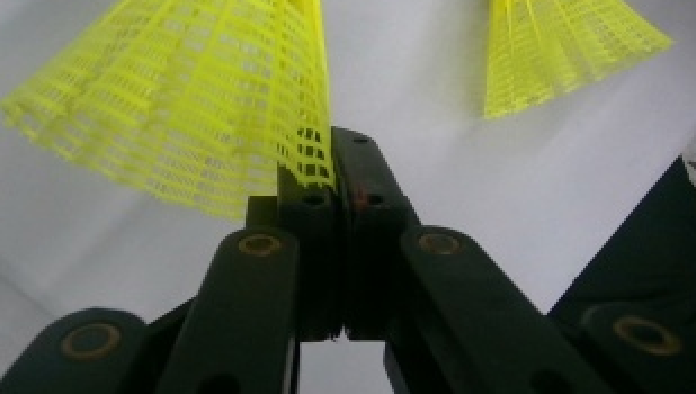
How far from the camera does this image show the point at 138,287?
167 millimetres

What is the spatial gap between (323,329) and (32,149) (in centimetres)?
11.8

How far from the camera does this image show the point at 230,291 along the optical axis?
0.067 metres

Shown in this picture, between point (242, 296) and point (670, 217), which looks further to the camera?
point (670, 217)

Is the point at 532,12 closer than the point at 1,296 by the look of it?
No

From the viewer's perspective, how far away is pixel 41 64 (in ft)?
0.479

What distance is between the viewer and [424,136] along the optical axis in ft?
0.684

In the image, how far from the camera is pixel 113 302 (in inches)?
6.43

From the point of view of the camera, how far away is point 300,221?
88 millimetres

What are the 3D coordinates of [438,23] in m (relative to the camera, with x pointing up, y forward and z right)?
(0.071, 0.205, 0.036)

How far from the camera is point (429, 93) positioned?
0.207 m

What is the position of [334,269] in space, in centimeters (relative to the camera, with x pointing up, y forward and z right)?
(-1.3, 8.8, -0.3)

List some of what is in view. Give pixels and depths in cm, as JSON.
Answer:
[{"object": "yellow shuttlecock", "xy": [192, 88], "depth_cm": 9.5}]

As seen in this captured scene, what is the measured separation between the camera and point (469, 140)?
21.8 centimetres

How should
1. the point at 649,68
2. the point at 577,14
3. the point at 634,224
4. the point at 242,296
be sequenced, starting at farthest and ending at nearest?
the point at 634,224 > the point at 649,68 > the point at 577,14 > the point at 242,296

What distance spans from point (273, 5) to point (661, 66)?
9.49 inches

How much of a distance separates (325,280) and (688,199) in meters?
0.357

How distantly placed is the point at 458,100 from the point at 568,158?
69 millimetres
